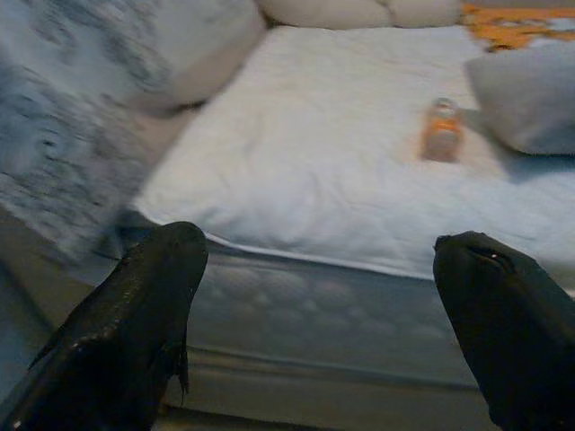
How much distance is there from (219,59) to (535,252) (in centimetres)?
72.8

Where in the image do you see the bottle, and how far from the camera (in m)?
(441,133), 0.545 m

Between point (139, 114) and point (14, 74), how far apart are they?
7.93 inches

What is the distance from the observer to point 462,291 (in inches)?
3.34

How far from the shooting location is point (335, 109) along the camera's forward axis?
2.402 ft

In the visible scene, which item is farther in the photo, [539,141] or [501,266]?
[539,141]

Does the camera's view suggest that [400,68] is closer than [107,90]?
No

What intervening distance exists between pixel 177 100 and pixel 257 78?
268 mm

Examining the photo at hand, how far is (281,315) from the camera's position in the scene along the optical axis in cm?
57.5

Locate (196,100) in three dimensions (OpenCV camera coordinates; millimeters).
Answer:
(-182, -233, 729)

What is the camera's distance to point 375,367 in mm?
619

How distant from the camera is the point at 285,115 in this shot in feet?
2.319

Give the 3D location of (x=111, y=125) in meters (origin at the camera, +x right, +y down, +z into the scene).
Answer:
(-0.234, -0.123, 0.488)

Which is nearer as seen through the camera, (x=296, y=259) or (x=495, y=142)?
(x=296, y=259)

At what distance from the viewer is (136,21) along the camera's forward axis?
0.580 m

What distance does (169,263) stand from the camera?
7.6 centimetres

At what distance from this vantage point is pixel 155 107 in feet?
2.018

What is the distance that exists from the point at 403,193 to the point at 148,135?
15.29 inches
